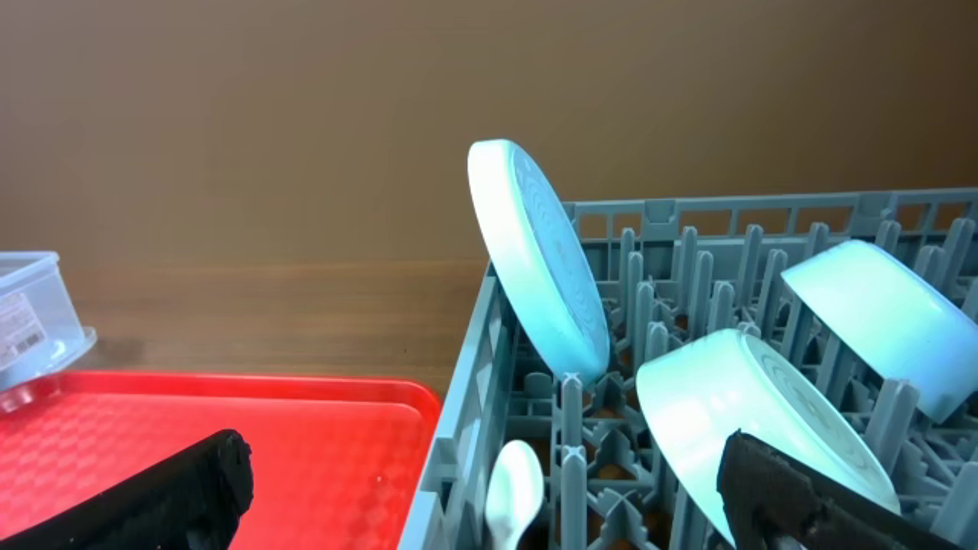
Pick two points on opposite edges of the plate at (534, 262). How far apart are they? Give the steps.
True size ≈ 15.3 cm
Opposite edges: (491, 141), (588, 382)
Apparent size = √((588 − 491)² + (382 − 141)²) = 260 px
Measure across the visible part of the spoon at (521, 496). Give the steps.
True size ≈ 3.0 cm
Opposite edges: (487, 491), (543, 500)
Apparent size = √((543 − 487)² + (500 − 491)²) = 57 px
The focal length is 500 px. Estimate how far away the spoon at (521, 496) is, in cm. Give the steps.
Depth = focal length × true size / apparent size = 500 × 3.0 / 57 = 26.3 cm
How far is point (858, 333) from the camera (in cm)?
25.9
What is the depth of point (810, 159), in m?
0.515
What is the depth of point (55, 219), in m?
0.705
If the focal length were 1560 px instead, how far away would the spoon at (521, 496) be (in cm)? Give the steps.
Depth = focal length × true size / apparent size = 1560 × 3.0 / 57 = 82.1 cm
